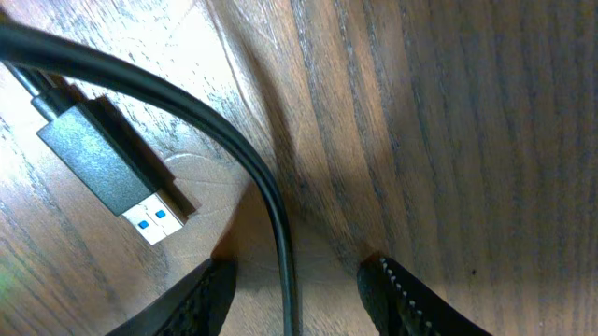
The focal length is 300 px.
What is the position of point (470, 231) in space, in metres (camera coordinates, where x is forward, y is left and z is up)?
(0.089, -0.050, -0.019)

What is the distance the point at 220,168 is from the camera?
8.1 cm

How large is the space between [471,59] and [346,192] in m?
0.04

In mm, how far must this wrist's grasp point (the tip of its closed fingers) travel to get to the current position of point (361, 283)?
20

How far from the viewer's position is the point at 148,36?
0.224 feet

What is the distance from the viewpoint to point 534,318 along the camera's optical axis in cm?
10.3

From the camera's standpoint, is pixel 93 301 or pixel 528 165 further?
pixel 93 301

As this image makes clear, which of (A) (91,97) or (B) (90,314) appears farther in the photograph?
(B) (90,314)

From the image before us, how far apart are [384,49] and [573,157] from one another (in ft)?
0.19

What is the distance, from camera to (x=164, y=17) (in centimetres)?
6.7

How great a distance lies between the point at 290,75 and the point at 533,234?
0.09 meters

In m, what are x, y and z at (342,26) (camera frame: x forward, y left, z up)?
(0.067, -0.009, 0.032)

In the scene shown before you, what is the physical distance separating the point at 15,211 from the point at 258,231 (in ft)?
0.23

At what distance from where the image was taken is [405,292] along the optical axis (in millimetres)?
73

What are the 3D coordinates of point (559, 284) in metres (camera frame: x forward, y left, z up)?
(0.097, -0.083, -0.037)

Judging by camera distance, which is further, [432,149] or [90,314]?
[90,314]

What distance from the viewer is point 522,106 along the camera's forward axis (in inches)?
2.92

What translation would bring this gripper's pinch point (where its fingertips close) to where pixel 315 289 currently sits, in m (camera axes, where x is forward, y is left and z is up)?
(0.003, -0.006, -0.006)

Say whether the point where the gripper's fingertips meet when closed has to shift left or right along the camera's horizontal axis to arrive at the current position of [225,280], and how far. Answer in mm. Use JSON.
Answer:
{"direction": "left", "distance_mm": 22}

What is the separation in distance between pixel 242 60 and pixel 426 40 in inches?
1.67

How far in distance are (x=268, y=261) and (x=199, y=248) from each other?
21mm

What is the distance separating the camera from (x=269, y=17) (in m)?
0.07

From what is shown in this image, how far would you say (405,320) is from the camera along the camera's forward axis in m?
0.07

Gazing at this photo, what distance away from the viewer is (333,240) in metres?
0.09
